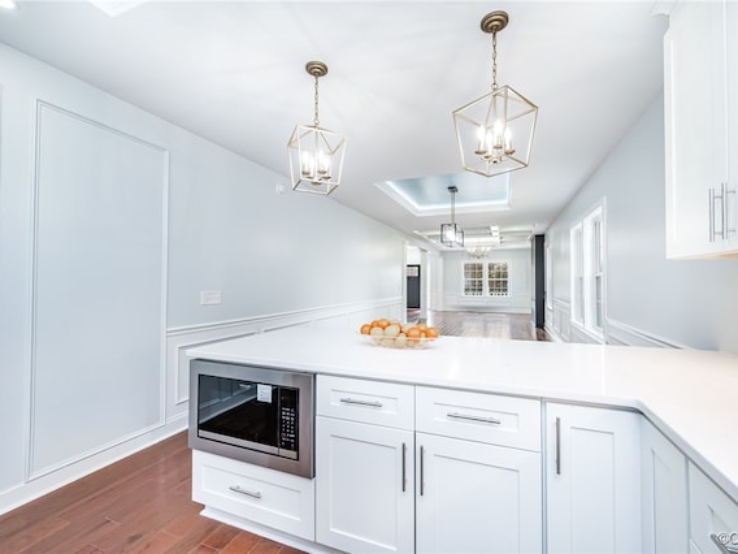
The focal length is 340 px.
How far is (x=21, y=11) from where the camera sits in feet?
5.46

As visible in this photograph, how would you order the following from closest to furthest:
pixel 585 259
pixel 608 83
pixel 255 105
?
pixel 608 83
pixel 255 105
pixel 585 259

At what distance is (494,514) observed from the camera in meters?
1.17

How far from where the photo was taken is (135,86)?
7.42 feet

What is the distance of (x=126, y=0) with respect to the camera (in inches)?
55.7

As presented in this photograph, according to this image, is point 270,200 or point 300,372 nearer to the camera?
point 300,372

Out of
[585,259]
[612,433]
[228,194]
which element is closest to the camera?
[612,433]

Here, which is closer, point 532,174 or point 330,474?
point 330,474

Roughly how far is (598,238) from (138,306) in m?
4.68

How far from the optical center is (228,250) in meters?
3.30

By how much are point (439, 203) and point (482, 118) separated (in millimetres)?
3630

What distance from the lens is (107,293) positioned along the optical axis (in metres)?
2.35

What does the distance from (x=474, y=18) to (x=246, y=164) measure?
8.58ft

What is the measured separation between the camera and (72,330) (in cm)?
218

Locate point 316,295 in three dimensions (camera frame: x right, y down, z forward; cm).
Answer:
(-73, 27, 473)

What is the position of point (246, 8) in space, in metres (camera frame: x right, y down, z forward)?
(-0.56, -1.24, 1.57)

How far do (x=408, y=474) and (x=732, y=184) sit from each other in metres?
1.43

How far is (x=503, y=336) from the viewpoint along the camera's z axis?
7168 mm

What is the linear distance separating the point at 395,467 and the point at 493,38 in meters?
2.00

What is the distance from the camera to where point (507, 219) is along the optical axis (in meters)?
6.37

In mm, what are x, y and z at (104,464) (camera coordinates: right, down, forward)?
(-1772, 1263, 2331)

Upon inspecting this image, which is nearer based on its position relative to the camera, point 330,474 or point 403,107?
point 330,474

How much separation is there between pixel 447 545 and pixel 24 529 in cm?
210
